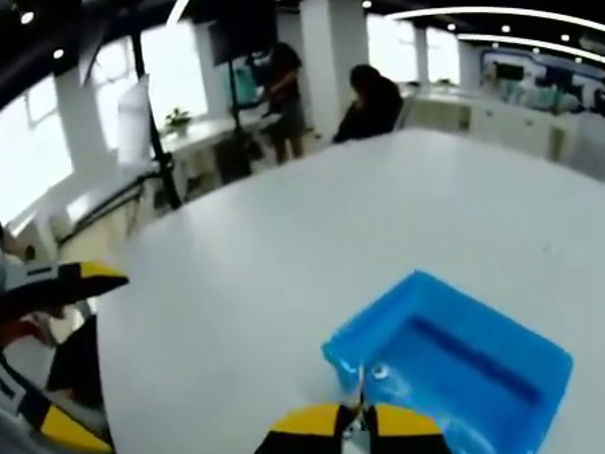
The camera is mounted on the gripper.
Which has the larger depth value, point x=266, y=85 or the blue container at x=458, y=371? -> Point x=266, y=85
Which is the more distant of point x=514, y=94 and point x=542, y=284? -> Point x=514, y=94
What is the direct line distance between point x=287, y=319 and the small washer at x=378, y=371, in cm? Roughly is fine. -> 12 centimeters
Guess how far the small washer at x=378, y=371 is from the lens. (Unit: cm) Roughly is fine. -> 22 centimeters
whats closer to the camera point x=287, y=319 or point x=191, y=262 -> Point x=287, y=319
Say the depth of point x=200, y=298. (Unit: cm) Roughly is fine. -> 36 centimeters
